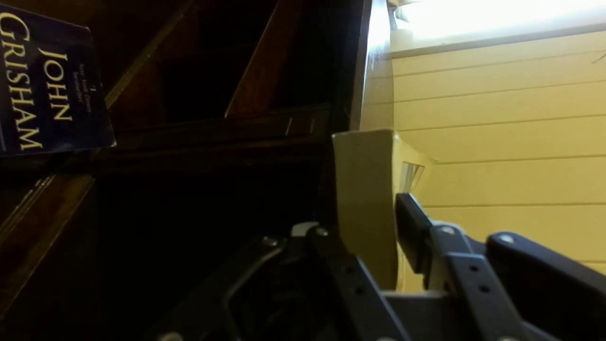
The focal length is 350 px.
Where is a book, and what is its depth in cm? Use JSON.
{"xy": [53, 109], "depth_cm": 26.7}
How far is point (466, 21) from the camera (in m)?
0.803
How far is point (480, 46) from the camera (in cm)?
73.6
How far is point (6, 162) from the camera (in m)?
0.258
